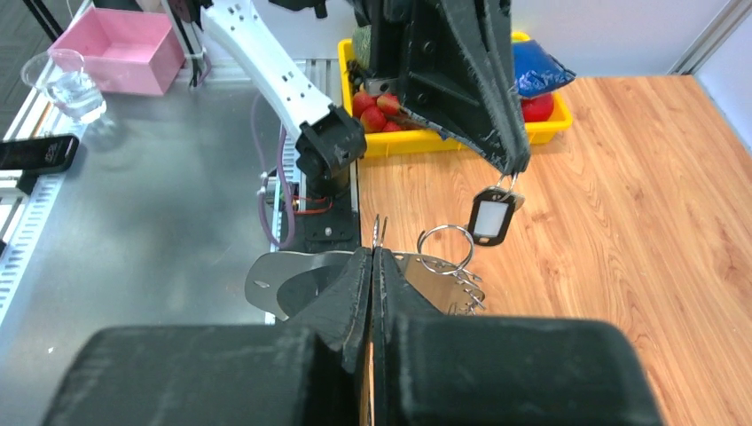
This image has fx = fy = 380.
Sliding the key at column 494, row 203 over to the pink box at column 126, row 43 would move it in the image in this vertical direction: up.
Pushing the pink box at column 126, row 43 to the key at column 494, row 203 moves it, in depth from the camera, closer
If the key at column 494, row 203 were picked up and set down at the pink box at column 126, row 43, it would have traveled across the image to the left.
